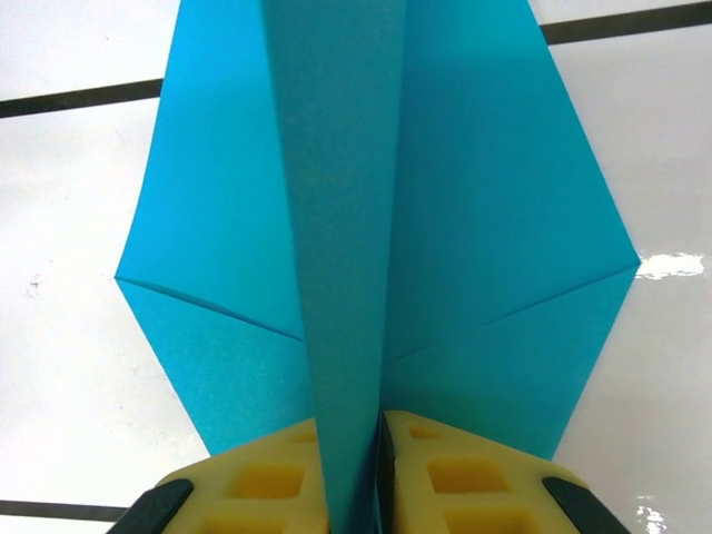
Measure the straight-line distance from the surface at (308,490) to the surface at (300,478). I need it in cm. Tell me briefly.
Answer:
Estimated: 0.5 centimeters.
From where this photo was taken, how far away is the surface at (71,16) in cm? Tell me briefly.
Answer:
Estimated at 10.0 centimeters.
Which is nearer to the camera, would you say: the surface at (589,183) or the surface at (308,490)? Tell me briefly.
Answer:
The closer one is the surface at (308,490).
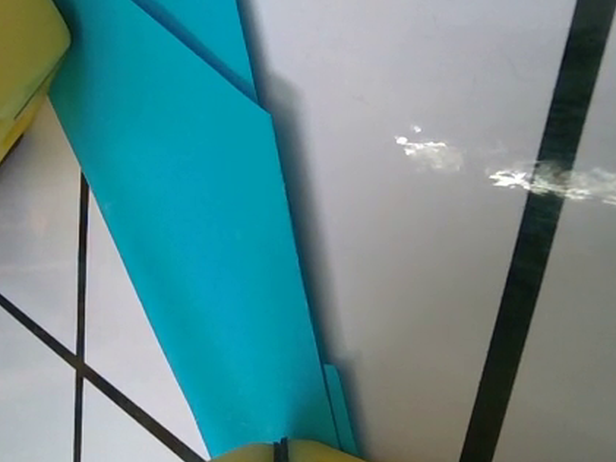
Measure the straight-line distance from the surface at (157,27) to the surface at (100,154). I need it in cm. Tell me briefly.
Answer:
Estimated: 3.3 centimeters.
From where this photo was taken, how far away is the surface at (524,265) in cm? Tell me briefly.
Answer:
Estimated at 6.7 centimeters.
